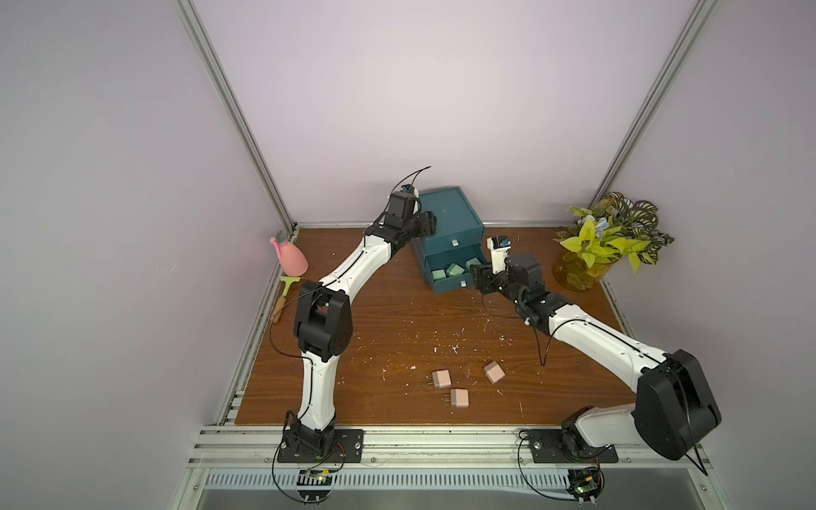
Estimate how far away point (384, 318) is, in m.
0.981
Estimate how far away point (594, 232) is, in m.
0.853
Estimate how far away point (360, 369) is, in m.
0.875
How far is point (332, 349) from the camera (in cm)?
54.6
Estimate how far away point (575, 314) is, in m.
0.573
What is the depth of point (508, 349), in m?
0.910
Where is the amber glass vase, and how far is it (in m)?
(585, 262), 0.800 m
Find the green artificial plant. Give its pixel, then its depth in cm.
(614, 226), 86.9 cm
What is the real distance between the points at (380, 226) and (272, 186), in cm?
60.4
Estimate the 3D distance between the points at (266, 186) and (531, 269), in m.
0.940
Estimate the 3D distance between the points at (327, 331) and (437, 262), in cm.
49.0
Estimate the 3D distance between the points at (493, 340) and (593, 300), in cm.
39.1
